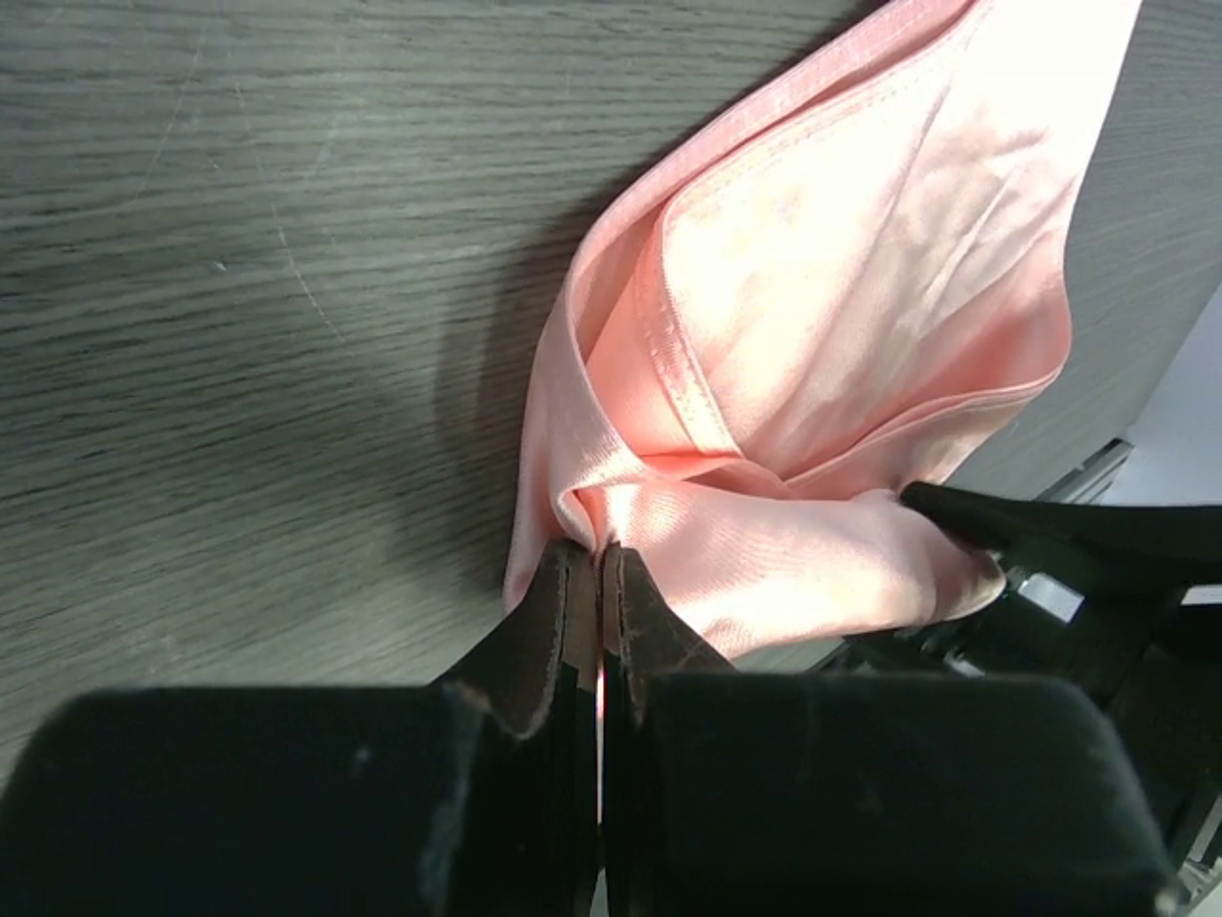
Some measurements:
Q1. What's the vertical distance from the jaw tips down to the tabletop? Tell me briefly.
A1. The fingertips are 18 mm off the tabletop.

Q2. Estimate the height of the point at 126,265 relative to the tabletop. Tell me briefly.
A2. The point at 126,265 is 0 mm above the tabletop.

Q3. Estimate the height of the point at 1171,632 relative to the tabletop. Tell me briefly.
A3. Measured up from the tabletop, the point at 1171,632 is at 103 mm.

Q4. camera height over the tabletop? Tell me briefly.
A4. The lens's height over the tabletop is 98 mm.

